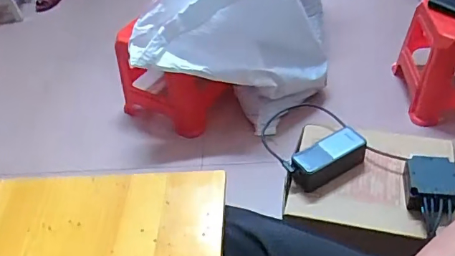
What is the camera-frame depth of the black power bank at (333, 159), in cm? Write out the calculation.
Opposite edges: (293, 178), (364, 138)
Actual size across the line of sight ~ 14.9 cm
Size in the image = sqrt((364 - 293)**2 + (178 - 138)**2) = 81 px
Focal length ~ 440 px
Distance from the camera = focal length * actual size / size in the image = 440 * 14.9 / 81 = 80.9 cm
